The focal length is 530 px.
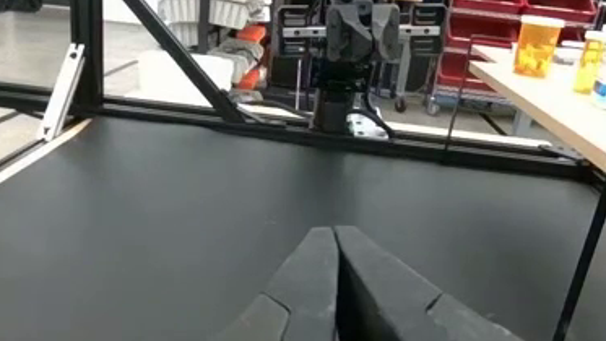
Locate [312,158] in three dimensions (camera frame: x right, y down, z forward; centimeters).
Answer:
(1.2, -1.6, 69.7)

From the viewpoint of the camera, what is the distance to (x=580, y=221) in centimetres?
61.5

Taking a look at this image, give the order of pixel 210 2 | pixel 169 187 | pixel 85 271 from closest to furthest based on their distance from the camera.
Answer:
pixel 85 271 < pixel 169 187 < pixel 210 2

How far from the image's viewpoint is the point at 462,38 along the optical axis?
4160 millimetres

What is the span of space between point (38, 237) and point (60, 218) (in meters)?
0.037

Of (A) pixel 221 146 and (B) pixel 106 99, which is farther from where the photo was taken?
(B) pixel 106 99

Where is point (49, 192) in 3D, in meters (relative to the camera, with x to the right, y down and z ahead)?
(-0.256, 0.022, 0.518)

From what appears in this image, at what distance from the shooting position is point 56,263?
1.339 feet

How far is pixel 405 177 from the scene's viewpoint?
676 mm

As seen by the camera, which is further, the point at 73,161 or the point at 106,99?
the point at 106,99

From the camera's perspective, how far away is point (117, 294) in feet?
1.254

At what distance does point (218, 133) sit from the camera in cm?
73.9

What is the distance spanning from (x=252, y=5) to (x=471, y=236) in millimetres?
2402

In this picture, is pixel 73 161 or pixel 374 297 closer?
pixel 374 297

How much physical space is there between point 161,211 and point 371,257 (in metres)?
0.449

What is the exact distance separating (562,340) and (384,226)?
0.205 metres

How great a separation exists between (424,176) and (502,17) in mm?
3849

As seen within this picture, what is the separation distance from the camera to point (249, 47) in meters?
3.132

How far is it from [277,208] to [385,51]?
0.208 meters

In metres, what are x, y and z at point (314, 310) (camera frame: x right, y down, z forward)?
(0.001, 0.018, 0.069)

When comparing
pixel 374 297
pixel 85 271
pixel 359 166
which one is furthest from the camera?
pixel 359 166

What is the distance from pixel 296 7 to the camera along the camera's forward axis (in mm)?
591

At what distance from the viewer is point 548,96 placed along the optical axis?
51.4 centimetres
